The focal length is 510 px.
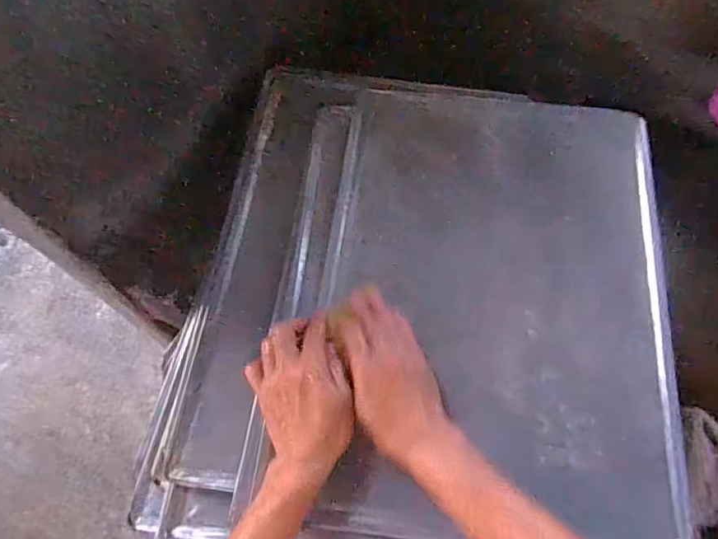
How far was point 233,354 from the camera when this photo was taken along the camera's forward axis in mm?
478

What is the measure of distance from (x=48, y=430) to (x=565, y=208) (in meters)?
1.342

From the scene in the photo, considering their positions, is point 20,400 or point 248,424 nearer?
point 248,424

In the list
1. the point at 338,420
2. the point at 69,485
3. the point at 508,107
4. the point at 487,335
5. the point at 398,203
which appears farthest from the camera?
the point at 69,485

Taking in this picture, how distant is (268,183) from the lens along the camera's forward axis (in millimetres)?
548

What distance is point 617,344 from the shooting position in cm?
46.1

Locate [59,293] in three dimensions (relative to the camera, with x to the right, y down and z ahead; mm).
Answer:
(-786, 62, 1379)

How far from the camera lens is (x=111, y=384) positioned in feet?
4.301

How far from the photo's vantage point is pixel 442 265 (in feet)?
1.675

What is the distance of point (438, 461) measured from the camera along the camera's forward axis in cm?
38.3

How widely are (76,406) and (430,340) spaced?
116.9 cm

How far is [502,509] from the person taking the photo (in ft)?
1.166

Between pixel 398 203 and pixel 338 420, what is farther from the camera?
pixel 398 203

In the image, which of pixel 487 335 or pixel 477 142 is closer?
pixel 487 335

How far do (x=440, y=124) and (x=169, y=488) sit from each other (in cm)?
45.7

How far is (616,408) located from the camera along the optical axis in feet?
1.442

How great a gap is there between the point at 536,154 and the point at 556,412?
0.900ft

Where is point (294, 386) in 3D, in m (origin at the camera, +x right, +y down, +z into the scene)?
(-0.052, 0.095, 0.418)

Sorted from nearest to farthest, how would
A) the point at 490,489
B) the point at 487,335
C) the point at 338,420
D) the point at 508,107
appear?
1. the point at 490,489
2. the point at 338,420
3. the point at 487,335
4. the point at 508,107

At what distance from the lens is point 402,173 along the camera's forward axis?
0.546 metres

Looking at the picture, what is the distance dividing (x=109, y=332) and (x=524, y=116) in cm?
119.2

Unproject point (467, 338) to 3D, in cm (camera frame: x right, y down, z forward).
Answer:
(10.4, 6.5, 48.0)
